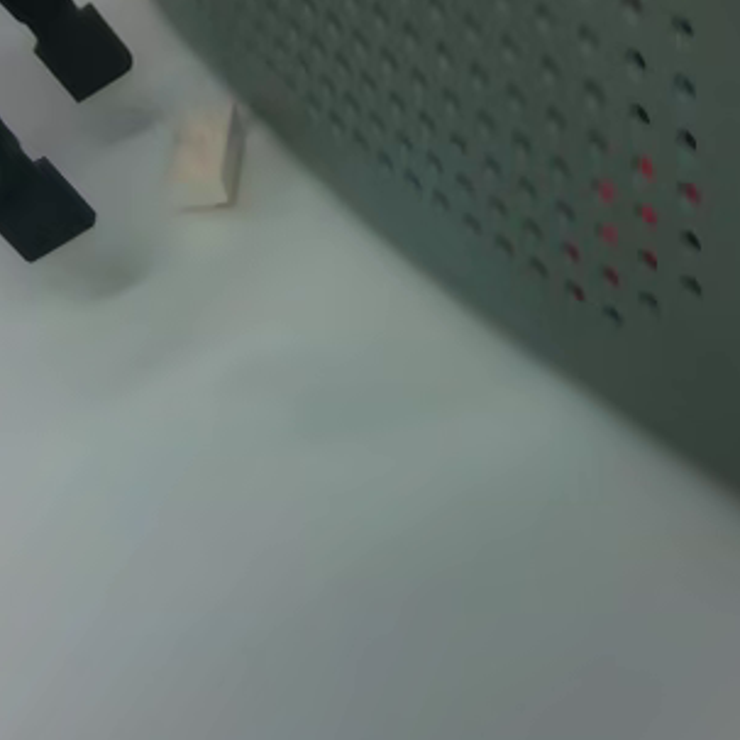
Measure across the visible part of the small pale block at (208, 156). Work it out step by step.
Real size ≈ 1.8 cm
Endpoints: (174, 156), (243, 156)
Size in the image = 243 − 174 = 69 px
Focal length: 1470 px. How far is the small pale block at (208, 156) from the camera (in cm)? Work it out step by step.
Depth = focal length × real size ÷ size in the image = 1470 × 1.8 ÷ 69 = 38.3 cm
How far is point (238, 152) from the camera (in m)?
0.396
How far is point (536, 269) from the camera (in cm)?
29.6
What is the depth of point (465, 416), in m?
0.325
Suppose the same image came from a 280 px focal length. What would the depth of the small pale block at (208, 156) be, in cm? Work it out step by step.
Depth = focal length × real size ÷ size in the image = 280 × 1.8 ÷ 69 = 7.3 cm
